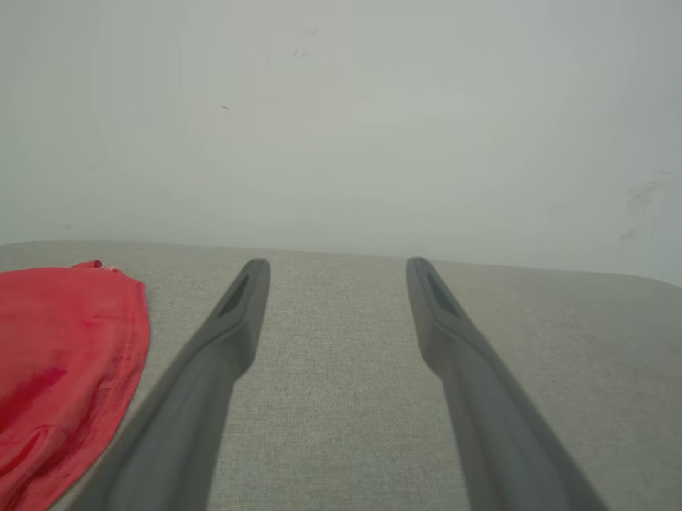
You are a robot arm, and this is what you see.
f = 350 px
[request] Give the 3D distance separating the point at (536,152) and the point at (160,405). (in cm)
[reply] 71.7 cm
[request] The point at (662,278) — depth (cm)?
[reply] 80.4 cm
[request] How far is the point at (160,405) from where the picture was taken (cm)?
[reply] 6.2 cm
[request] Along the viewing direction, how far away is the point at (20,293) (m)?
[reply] 0.280 m
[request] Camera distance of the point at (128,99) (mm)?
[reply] 513 mm
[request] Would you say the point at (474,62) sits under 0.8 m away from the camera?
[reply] yes
